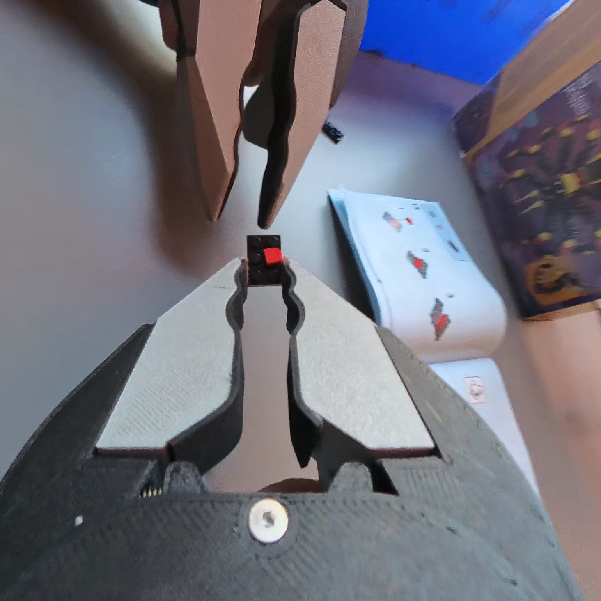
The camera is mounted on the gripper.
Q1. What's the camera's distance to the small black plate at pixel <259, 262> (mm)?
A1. 149 mm

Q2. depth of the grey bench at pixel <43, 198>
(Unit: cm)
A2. 15.3 cm

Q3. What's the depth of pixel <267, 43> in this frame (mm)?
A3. 160 mm

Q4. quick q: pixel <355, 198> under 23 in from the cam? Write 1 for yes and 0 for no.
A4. 1

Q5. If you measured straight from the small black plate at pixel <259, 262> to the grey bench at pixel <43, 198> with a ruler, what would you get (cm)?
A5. 11.6 cm

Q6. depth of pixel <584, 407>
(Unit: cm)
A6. 27.5 cm

